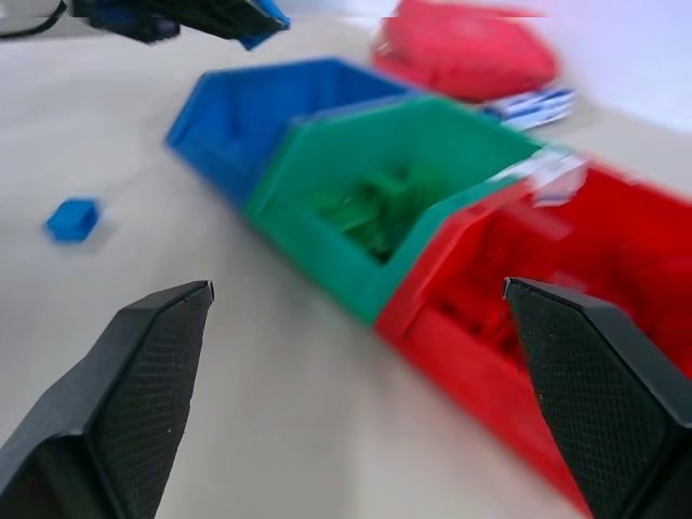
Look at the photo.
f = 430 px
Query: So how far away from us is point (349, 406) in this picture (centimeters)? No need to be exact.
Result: 20
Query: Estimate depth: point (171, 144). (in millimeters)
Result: 324
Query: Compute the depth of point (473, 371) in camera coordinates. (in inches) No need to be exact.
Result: 8
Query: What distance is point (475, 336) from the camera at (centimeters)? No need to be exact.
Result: 20
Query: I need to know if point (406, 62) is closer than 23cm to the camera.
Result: No.
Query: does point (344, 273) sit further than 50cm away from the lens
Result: No.
